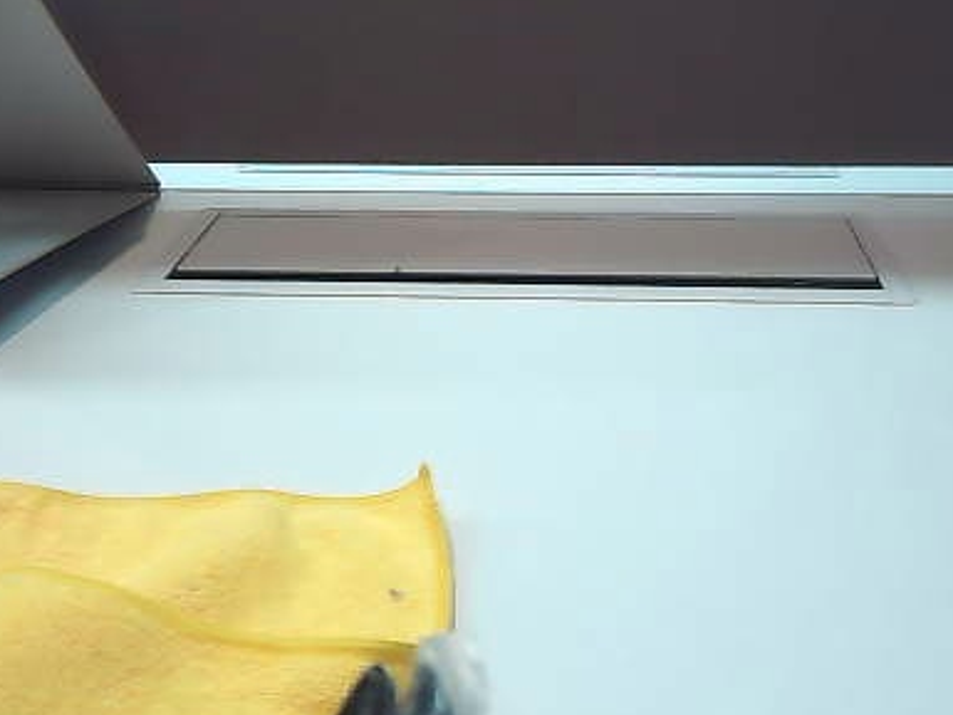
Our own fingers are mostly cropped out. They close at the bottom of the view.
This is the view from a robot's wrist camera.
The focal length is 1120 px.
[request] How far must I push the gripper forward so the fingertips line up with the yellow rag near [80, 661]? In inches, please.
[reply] 5.4in ahead.
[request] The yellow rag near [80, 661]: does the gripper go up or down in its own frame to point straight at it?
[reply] It's down.
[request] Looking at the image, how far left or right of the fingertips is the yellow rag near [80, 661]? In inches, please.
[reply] That's 4.3in to the left.
